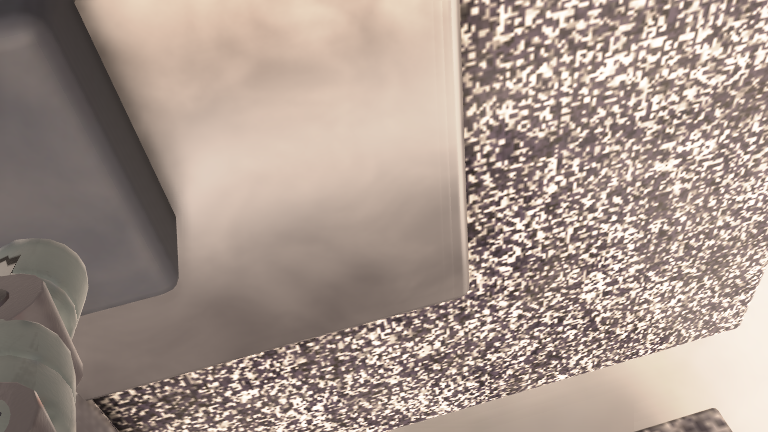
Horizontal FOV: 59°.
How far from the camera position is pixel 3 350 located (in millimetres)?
96

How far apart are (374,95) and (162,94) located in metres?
0.086

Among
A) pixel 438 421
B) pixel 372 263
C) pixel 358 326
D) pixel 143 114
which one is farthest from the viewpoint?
pixel 438 421

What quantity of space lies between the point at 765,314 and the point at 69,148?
0.878 metres

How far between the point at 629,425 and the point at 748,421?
131 mm

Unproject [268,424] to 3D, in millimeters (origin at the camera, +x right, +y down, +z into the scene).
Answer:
(-82, 148, 482)

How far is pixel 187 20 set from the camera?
247 mm

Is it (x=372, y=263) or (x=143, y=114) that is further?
(x=372, y=263)

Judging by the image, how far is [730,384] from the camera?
2.622 ft

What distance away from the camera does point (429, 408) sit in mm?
524

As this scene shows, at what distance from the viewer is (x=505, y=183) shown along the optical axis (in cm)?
37.3

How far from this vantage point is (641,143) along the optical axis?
378 millimetres

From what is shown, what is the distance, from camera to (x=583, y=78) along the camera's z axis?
1.102 feet

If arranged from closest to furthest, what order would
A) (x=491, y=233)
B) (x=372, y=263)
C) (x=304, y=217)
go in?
(x=304, y=217) < (x=372, y=263) < (x=491, y=233)

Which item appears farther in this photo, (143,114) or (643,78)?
(643,78)

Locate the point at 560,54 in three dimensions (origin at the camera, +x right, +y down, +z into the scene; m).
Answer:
(0.084, -0.077, 0.322)

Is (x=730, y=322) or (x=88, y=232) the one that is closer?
(x=88, y=232)

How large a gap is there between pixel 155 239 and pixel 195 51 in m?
0.074

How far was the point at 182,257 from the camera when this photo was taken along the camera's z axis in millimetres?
326

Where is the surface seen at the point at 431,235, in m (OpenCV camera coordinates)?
(0.025, 0.010, 0.360)

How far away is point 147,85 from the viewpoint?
0.855 ft

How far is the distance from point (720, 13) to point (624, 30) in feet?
0.167
